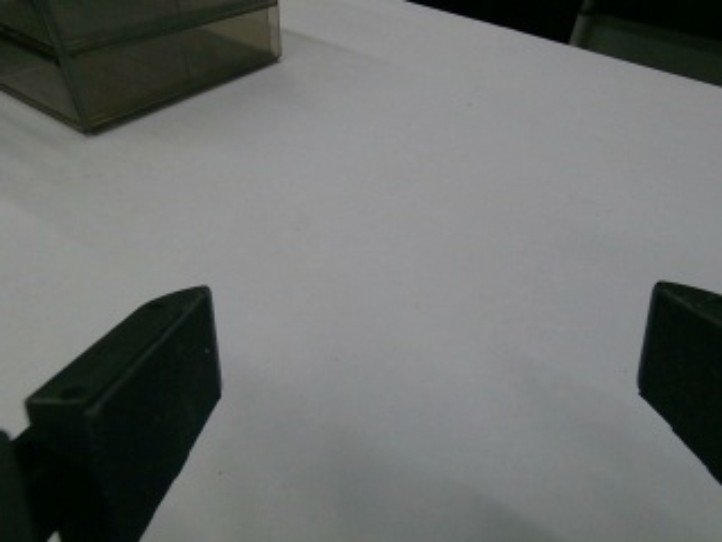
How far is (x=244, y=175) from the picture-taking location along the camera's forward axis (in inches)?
8.56

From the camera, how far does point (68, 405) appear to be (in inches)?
2.23

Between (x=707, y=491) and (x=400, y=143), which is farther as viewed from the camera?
(x=400, y=143)

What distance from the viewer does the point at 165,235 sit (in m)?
0.186

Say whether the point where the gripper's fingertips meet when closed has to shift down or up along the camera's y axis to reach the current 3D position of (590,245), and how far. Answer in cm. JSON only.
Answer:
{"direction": "up", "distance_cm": 1.9}

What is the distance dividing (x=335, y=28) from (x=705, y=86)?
26.7cm

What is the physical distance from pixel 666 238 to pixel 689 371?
0.467ft

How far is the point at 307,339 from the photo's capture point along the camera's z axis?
0.152 m

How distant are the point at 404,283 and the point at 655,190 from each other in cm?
14.2

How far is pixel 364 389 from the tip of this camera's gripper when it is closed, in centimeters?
4.0

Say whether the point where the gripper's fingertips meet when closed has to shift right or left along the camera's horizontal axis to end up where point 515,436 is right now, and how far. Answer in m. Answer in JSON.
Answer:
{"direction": "right", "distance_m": 0.027}

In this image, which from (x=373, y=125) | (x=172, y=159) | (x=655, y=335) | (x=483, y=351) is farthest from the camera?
(x=373, y=125)

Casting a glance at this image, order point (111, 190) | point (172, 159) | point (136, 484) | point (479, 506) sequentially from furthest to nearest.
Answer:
point (172, 159) → point (111, 190) → point (479, 506) → point (136, 484)

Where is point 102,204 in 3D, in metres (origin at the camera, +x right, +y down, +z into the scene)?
(-0.102, -0.026, 0.198)

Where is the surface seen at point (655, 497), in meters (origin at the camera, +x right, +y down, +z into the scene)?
(0.075, 0.058, 0.119)

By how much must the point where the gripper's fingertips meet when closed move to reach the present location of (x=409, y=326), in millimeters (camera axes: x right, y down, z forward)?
(1, 9, 45)

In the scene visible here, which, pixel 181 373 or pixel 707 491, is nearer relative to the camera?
pixel 181 373

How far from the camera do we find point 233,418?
0.131 m

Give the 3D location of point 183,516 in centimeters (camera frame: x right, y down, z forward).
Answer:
(-4.0, 5.6, 11.3)

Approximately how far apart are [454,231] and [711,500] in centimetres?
11.7

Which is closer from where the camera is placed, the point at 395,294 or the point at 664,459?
the point at 664,459

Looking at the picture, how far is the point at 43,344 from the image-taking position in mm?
148

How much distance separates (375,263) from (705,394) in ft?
0.382

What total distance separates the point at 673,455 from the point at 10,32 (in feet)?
0.986

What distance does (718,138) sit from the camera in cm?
27.0

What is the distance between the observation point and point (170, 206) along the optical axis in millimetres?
199

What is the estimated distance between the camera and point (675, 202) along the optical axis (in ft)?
0.719
